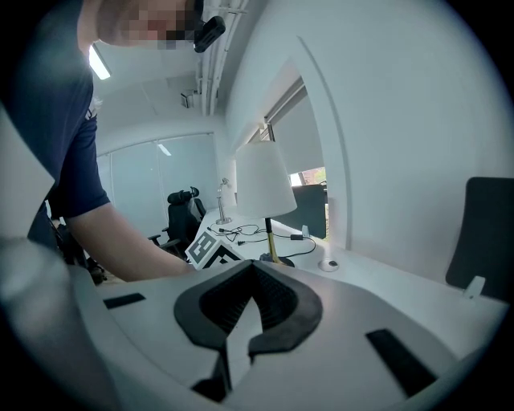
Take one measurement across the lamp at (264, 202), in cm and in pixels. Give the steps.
Real size ≈ 13.7 cm
Edges: (238, 210), (293, 195)
Apparent size = √((293 − 238)² + (210 − 195)²) = 57 px
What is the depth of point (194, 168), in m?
2.166
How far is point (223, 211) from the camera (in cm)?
113.8
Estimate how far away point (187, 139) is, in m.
2.052
